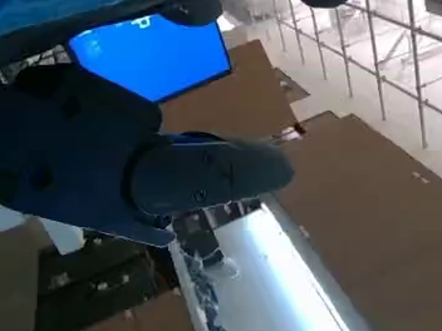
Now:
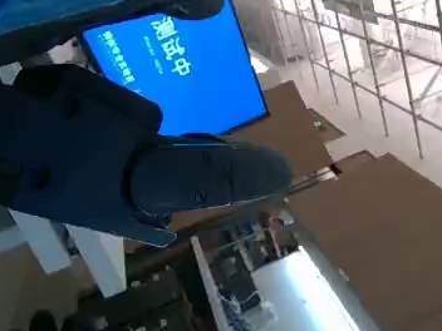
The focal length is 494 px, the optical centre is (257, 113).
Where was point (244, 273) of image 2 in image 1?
[207, 231]
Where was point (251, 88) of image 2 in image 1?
[216, 47]
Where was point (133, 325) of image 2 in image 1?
[95, 281]
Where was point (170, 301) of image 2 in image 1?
[132, 258]
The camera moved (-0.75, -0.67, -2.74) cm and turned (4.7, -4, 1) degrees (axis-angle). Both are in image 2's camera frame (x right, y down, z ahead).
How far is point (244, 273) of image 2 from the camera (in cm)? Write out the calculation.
Same point in image 1: (207, 231)
Lens distortion: small
Without the rotation = (207, 231) rotated by (-4.7, 4, -1) degrees = (243, 275)
Shift in y = 275 - 273 = 2 px, too small to triangulate
Estimated depth ≈ 326.5 cm
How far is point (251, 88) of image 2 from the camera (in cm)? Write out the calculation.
Same point in image 1: (216, 47)
Lens distortion: small
Without the rotation = (216, 47) rotated by (-4.7, 4, -1) degrees = (250, 88)
Shift in x = 250 - 251 = -1 px, too small to triangulate
Estimated depth ≈ 129.7 cm
